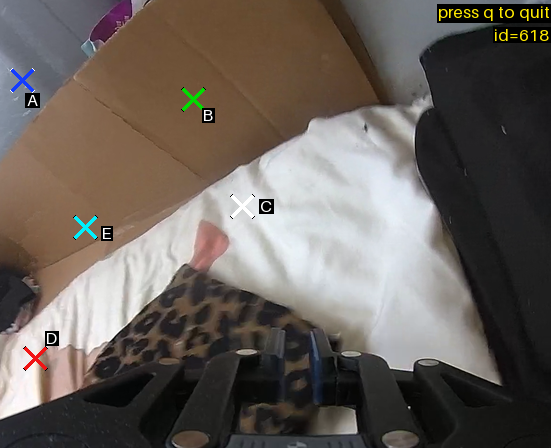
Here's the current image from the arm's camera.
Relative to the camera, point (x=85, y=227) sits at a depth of 52.8 cm.
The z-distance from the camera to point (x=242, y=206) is 33.2 cm.
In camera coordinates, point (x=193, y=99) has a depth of 31.5 cm.
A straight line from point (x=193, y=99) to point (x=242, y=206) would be 11.3 cm long.
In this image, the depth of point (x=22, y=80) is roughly 38.0 cm.
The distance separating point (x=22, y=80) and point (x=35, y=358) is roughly 40.2 cm.
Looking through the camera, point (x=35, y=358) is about 41.7 cm away.
